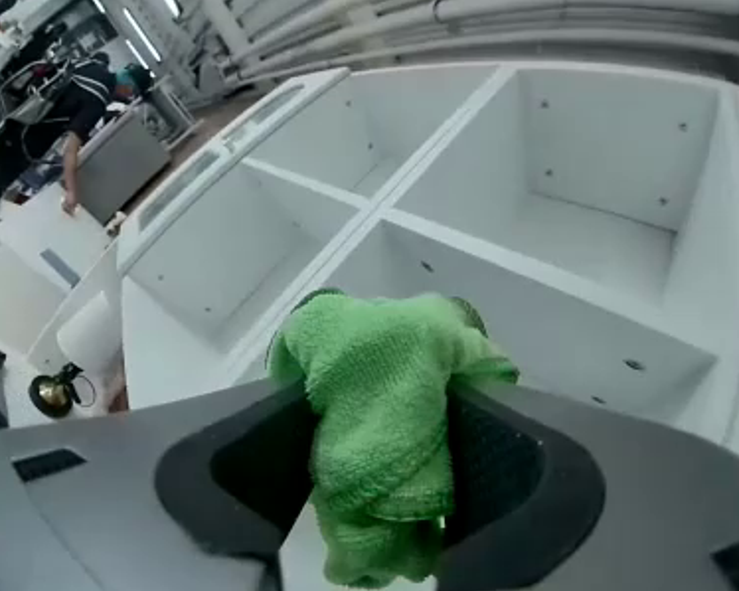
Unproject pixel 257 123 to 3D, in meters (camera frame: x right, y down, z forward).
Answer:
(-0.287, -0.417, 0.637)

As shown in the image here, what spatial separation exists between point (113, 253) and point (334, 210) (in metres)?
0.69

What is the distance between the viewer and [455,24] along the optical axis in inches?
31.38

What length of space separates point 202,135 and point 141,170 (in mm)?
630

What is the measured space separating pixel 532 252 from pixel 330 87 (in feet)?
1.77

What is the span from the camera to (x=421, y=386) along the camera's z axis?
0.295 ft

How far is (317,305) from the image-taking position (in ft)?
0.34

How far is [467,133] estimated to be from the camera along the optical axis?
29.1 centimetres

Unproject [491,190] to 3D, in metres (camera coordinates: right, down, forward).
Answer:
(0.169, -0.141, 0.374)

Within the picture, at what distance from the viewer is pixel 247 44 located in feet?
7.21

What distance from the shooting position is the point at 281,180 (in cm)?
41.9

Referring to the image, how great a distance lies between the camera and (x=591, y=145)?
1.074ft

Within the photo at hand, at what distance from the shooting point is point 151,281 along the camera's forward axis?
51.1 cm

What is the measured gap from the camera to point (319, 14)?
1.09 metres

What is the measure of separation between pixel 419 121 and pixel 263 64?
2.11 metres

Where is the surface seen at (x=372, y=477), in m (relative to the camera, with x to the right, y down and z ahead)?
(0.001, 0.055, 0.087)

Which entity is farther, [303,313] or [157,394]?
[157,394]

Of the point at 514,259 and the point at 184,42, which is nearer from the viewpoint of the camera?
the point at 514,259

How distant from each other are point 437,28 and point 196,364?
1339 millimetres

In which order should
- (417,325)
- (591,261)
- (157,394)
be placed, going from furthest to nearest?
(591,261)
(157,394)
(417,325)

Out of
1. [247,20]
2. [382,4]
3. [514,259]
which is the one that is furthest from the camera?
[247,20]

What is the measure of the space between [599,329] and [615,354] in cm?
3.4

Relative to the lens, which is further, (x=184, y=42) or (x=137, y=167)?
(x=184, y=42)
